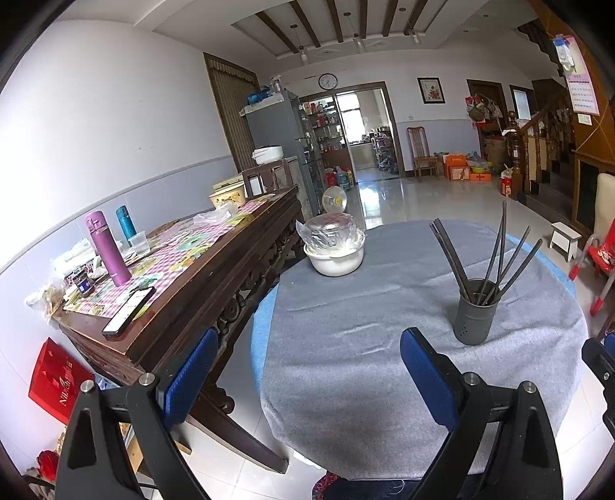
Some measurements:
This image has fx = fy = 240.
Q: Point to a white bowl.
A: [335, 262]
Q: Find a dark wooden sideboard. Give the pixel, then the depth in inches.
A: [200, 285], 17.7in
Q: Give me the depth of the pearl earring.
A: I can't spot any pearl earring.
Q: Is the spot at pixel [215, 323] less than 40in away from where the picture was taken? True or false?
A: true
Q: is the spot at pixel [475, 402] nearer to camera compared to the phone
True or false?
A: true
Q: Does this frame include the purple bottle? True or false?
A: true
